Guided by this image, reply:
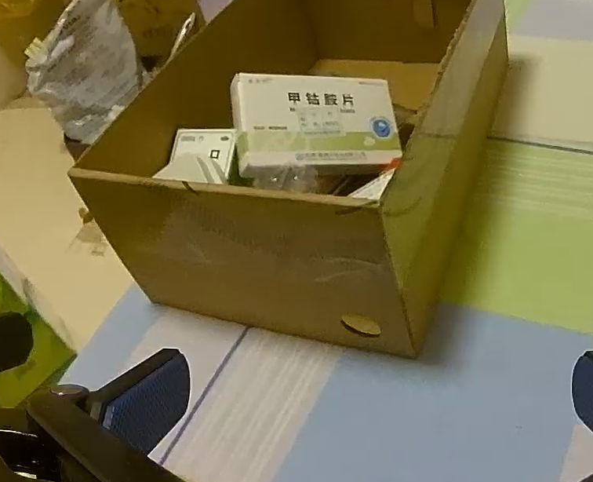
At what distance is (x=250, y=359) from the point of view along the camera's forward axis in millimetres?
381

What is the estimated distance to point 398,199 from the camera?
10.81 inches

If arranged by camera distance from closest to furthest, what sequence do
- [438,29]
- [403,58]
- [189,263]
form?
[189,263], [438,29], [403,58]

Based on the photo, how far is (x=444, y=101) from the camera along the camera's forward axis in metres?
0.33

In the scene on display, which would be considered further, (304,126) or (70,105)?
(70,105)

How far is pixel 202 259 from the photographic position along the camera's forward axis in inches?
13.96

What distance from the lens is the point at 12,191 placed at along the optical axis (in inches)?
48.38

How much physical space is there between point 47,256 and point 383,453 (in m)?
0.87

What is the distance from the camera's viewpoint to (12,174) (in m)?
1.28

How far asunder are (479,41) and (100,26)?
972 millimetres

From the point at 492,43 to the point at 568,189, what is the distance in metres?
0.14

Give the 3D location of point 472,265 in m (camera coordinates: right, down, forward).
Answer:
(0.119, 0.017, 0.386)

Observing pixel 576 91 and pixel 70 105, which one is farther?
pixel 70 105

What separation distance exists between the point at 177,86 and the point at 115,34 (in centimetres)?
84.6

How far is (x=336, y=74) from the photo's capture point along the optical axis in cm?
59.6

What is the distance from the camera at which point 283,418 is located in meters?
0.35

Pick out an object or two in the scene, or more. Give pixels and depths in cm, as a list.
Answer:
- small white box (201, 155): 40.8 cm
- open cardboard box (272, 267): 32.8 cm

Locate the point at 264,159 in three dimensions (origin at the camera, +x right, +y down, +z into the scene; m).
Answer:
(-0.022, -0.054, 0.394)
